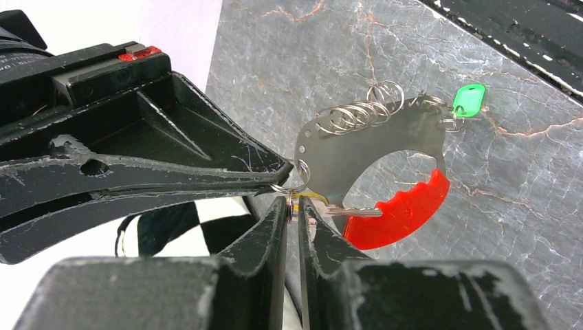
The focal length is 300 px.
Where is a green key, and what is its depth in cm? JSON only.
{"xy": [470, 93], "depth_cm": 26.9}
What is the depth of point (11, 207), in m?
0.106
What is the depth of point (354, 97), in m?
0.403
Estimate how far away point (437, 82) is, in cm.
30.8
